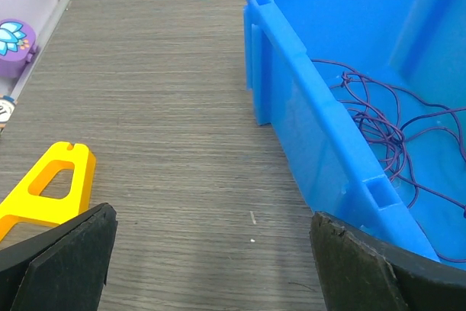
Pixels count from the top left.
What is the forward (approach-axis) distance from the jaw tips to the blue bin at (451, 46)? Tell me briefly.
The approach-axis offset between the TCP and the blue bin at (451, 46) is 0.143 m.
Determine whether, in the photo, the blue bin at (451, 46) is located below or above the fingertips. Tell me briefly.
In the photo, the blue bin at (451, 46) is above the fingertips.
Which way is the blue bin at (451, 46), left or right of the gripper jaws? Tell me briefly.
From the hand's current position, the blue bin at (451, 46) is to the right.
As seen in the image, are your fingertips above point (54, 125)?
No.
